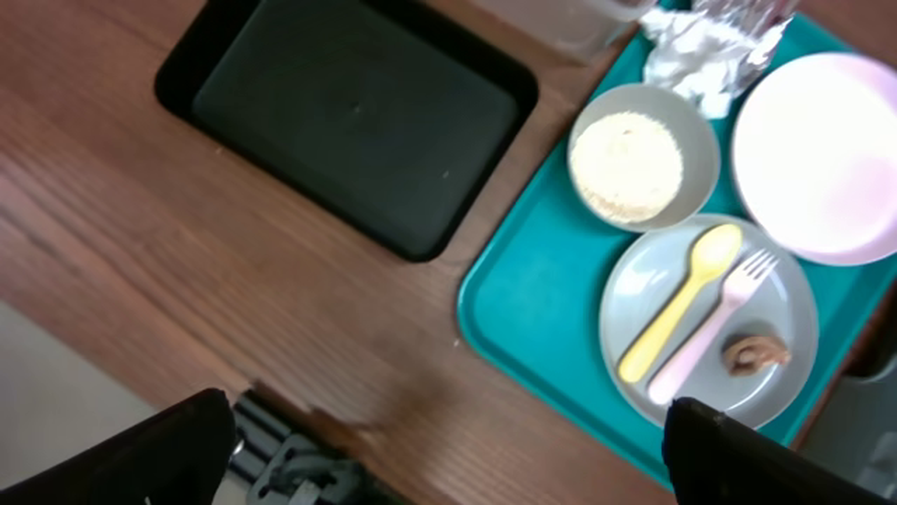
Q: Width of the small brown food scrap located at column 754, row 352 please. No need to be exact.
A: 3cm
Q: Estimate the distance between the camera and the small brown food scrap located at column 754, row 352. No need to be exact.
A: 38cm
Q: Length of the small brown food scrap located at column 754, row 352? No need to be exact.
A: 5cm
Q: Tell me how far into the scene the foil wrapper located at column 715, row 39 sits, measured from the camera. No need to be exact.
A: 37cm
